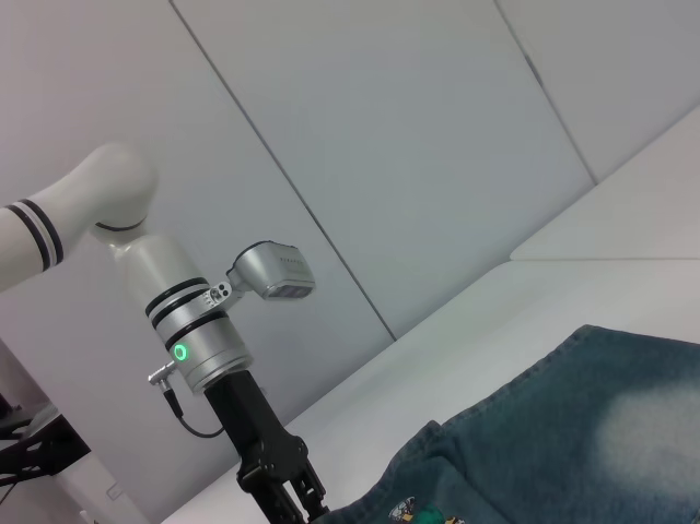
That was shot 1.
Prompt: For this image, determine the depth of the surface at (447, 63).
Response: Somewhere near 93 centimetres.

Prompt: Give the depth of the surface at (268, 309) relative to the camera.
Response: Somewhere near 88 centimetres.

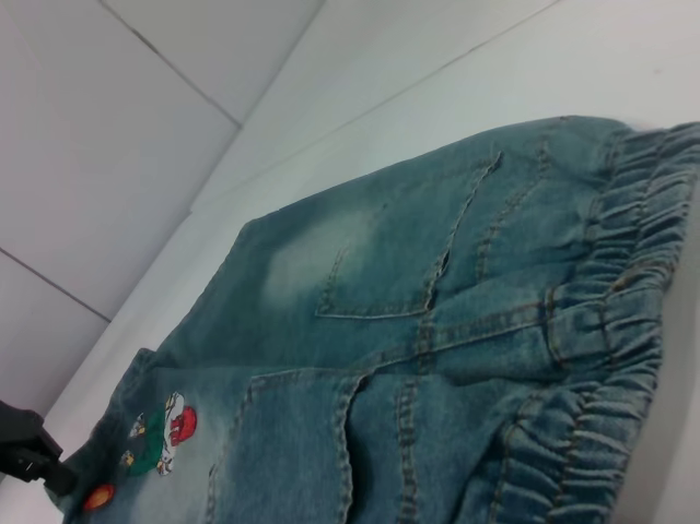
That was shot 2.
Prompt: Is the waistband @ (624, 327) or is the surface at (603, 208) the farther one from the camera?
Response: That's the surface at (603, 208).

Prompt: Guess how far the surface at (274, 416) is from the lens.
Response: 38 centimetres or so.

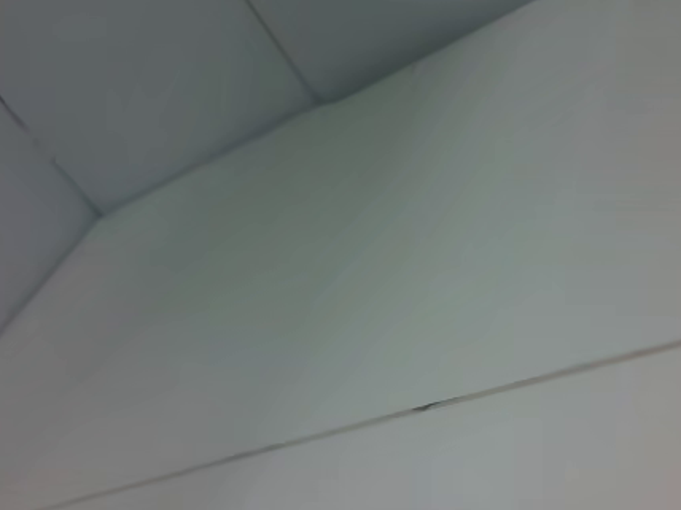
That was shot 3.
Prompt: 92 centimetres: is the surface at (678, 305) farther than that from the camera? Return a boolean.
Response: False

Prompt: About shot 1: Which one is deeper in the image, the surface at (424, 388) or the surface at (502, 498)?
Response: The surface at (424, 388) is farther.

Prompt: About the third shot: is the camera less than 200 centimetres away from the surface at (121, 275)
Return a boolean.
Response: True

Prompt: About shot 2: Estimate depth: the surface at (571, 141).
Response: Close to 36 centimetres.

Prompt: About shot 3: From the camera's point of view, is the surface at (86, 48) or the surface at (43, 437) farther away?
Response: Probably the surface at (86, 48).

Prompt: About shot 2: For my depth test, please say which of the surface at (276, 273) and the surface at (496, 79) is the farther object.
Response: The surface at (276, 273) is the more distant one.

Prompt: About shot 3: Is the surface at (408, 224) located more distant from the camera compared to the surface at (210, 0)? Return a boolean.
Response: False

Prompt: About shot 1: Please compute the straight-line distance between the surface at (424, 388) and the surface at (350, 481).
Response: Roughly 14 centimetres in a straight line.

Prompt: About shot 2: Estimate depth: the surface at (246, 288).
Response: The surface at (246, 288) sits about 61 centimetres away.

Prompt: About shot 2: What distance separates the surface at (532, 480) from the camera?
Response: I'd estimate 24 centimetres.

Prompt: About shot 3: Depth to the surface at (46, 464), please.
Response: 77 centimetres from the camera.

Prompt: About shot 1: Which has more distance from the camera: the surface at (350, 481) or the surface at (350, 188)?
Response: My answer is the surface at (350, 188).

